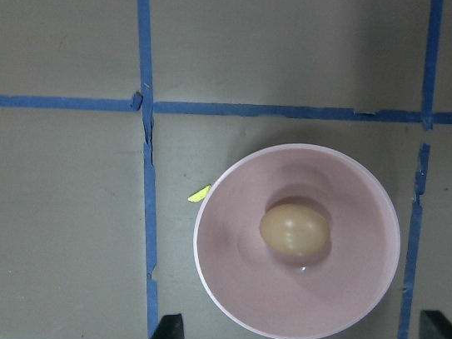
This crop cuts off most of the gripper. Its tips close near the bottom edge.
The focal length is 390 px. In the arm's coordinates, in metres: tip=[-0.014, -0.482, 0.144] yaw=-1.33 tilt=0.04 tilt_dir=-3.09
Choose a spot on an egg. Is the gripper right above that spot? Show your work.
Egg: at (296, 231)
Going straight down, the gripper lands at: (286, 229)
Offset right in the image ≈ 0.008 m
Offset up in the image ≈ -0.001 m
Image right, in the arm's axes = (cos(yaw), sin(yaw)) = (cos(-1.33), sin(-1.33)) = (0.238, -0.971)
Image up, in the arm's axes = (-sin(yaw), cos(yaw)) = (0.971, 0.238)
Move = offset right * image right + offset up * image up = 0.008 * (0.238, -0.971) + (-0.001) * (0.971, 0.238) = (0.001, -0.008) m
Goal = tip + move = (-0.014, -0.482) + (0.001, -0.008) = (-0.013, -0.490) m
Length of the move = sqrt(0.001^2 + (-0.008)^2) = 0.008 m
Lined up (within 0.02 m)? 0.008 < 0.02, so yes
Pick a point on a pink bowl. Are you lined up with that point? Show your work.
Pink bowl: at (284, 300)
Going straight down, the gripper lands at: (286, 229)
Offset right in the image ≈ -0.003 m
Offset up in the image ≈ -0.062 m
Image right, in the arm's axes = (cos(yaw), sin(yaw)) = (cos(-1.33), sin(-1.33)) = (0.238, -0.971)
Image up, in the arm's axes = (-sin(yaw), cos(yaw)) = (0.971, 0.238)
Move = offset right * image right + offset up * image up = -0.003 * (0.238, -0.971) + (-0.062) * (0.971, 0.238) = (-0.061, -0.012) m
Goal = tip + move = (-0.014, -0.482) + (-0.061, -0.012) = (-0.075, -0.494) m
Length of the move = sqrt((-0.061)^2 + (-0.012)^2) = 0.062 m
Lined up (within 0.02 m)? 0.062 >= 0.02, so no
